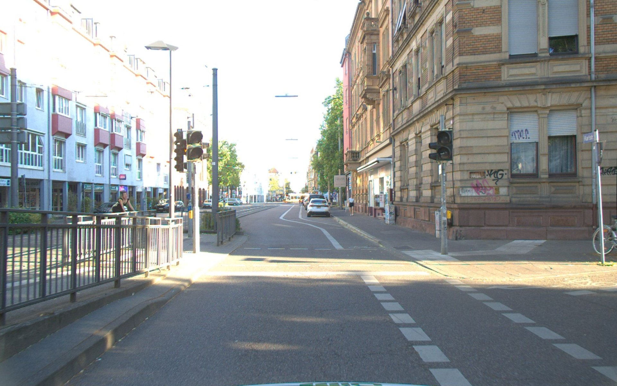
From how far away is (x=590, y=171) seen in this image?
1621 cm

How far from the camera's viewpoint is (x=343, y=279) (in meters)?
9.36

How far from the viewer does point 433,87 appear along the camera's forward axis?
2007 centimetres

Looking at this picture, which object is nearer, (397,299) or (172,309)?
(172,309)

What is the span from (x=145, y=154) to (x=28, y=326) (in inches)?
2456

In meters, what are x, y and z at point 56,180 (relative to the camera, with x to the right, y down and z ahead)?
(-20.85, -0.70, 42.11)

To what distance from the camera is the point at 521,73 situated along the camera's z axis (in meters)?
16.7

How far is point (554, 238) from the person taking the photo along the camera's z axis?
1627 cm

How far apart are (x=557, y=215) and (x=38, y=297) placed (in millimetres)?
15431

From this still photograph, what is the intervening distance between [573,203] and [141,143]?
5454 centimetres

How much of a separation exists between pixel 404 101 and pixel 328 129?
4866 cm

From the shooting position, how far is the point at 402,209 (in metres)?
27.1

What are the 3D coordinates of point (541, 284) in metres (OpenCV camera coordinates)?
(3.82, 1.51, 8.71)

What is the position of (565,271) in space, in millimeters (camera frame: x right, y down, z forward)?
(4828, 1500, 9949)

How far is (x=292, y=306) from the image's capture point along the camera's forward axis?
7157 mm

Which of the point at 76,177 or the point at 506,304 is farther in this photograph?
the point at 76,177

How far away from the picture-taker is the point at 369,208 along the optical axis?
130 ft

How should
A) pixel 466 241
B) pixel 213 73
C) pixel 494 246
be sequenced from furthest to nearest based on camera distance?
pixel 213 73
pixel 466 241
pixel 494 246

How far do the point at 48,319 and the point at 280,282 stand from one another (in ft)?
15.6

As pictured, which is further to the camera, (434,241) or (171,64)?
(434,241)

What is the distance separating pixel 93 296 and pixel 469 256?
912 cm

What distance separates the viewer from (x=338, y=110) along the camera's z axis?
6936 centimetres

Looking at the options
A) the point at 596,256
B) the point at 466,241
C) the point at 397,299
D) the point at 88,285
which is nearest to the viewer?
the point at 88,285
